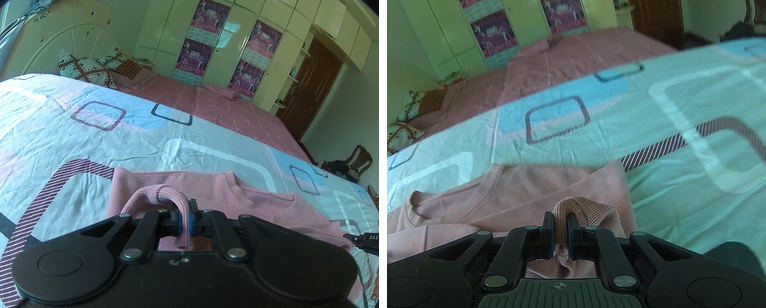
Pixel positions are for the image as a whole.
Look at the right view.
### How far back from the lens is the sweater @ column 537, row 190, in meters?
0.256 m

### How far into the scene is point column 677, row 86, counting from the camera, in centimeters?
34.4 cm

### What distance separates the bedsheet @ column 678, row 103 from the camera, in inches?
12.2 in

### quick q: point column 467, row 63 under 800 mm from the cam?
no

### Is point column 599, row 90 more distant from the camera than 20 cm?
yes

